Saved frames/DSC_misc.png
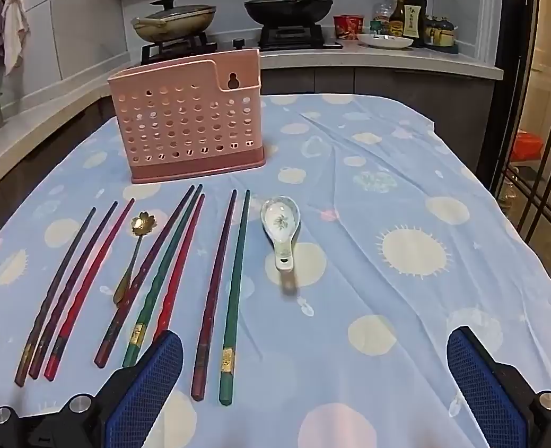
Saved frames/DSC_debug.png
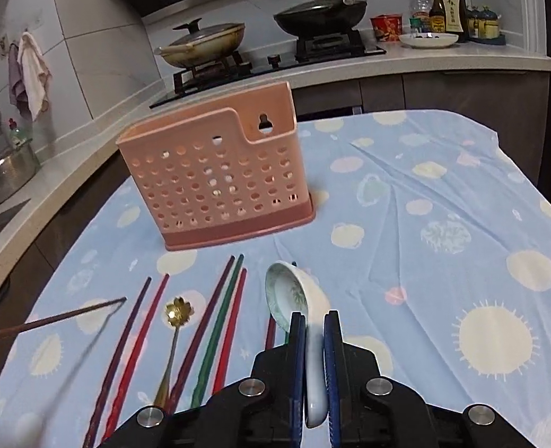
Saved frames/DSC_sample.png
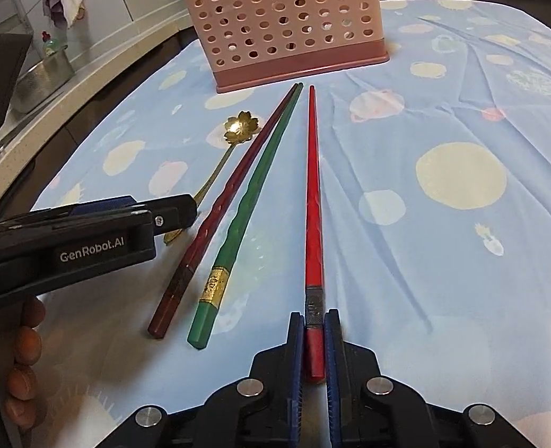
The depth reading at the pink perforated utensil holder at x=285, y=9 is twenty-six centimetres.
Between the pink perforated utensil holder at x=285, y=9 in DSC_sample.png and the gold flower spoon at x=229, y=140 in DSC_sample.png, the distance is fourteen centimetres.
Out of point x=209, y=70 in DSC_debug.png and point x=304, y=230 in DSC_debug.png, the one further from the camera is point x=209, y=70 in DSC_debug.png.
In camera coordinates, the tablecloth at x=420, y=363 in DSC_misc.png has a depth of nineteen centimetres.
